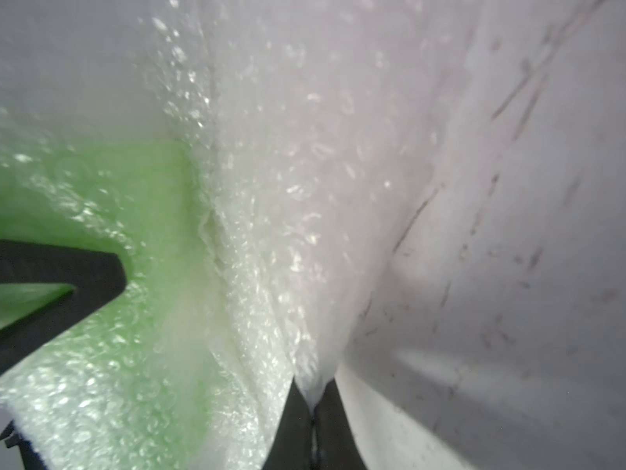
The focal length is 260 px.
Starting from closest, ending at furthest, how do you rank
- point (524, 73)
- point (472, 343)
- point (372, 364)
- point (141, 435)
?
point (524, 73)
point (472, 343)
point (372, 364)
point (141, 435)

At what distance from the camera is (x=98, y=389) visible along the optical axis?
0.385 feet

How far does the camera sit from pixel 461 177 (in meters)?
0.06

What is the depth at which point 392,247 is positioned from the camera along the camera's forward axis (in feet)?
0.25

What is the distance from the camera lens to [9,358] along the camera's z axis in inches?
3.31

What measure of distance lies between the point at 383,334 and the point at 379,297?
13 millimetres

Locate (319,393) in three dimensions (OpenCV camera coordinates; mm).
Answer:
(2, 43, 78)

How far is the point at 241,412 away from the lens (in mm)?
154

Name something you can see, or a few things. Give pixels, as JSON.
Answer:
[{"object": "green glass", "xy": [102, 196]}]

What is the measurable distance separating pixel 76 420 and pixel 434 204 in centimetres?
16.9

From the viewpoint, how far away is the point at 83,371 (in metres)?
0.11

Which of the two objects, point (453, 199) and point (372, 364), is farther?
point (372, 364)

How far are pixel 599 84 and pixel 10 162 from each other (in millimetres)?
148

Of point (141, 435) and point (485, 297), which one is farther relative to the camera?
point (141, 435)

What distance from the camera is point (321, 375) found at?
8.5 cm

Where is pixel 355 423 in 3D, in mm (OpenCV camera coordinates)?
(17, 72, 109)

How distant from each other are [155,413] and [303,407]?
10.4 centimetres

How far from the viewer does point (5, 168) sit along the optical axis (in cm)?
8.2
